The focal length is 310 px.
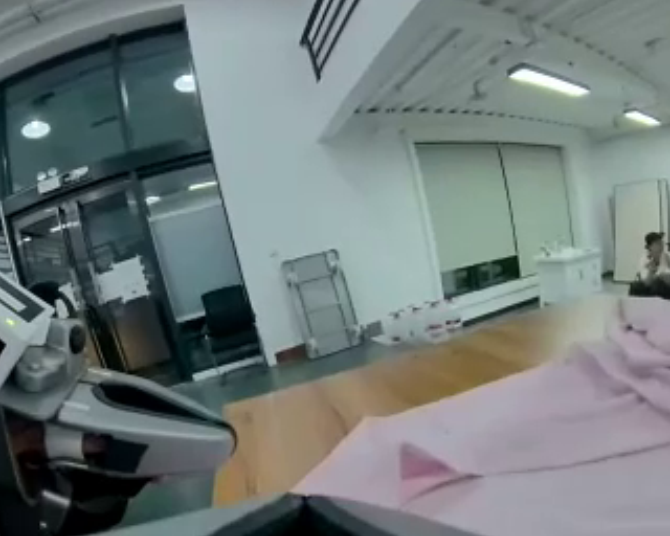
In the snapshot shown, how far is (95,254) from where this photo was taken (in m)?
3.050

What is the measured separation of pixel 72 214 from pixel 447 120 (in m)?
4.840

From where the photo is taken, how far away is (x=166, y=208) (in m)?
3.371

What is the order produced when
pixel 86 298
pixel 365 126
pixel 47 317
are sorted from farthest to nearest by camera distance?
1. pixel 365 126
2. pixel 86 298
3. pixel 47 317

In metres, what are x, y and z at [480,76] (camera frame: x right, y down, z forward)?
(1.558, -2.113, 3.182)

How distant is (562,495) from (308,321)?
10.775 feet

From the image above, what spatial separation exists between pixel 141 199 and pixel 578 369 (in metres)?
3.928

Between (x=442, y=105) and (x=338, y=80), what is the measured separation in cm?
175.4

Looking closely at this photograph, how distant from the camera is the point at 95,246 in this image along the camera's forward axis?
3055 millimetres

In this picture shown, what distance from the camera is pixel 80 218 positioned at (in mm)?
3016

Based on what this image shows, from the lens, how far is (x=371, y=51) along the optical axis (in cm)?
226.0

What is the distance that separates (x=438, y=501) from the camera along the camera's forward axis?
0.201 meters

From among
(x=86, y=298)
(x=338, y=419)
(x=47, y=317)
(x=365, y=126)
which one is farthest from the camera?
(x=365, y=126)

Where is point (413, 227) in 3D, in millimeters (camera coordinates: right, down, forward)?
(984, -527, 4025)

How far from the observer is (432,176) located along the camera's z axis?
4.334m

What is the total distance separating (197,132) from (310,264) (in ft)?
6.606

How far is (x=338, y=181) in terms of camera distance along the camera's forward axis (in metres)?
3.717

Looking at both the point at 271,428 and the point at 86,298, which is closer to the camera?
the point at 271,428

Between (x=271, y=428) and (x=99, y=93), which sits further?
(x=99, y=93)

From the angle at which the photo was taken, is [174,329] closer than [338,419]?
No

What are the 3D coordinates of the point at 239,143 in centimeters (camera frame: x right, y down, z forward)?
(-101.0, -139.3, 338.1)

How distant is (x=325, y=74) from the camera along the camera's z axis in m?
3.097

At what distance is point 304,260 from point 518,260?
11.760 ft
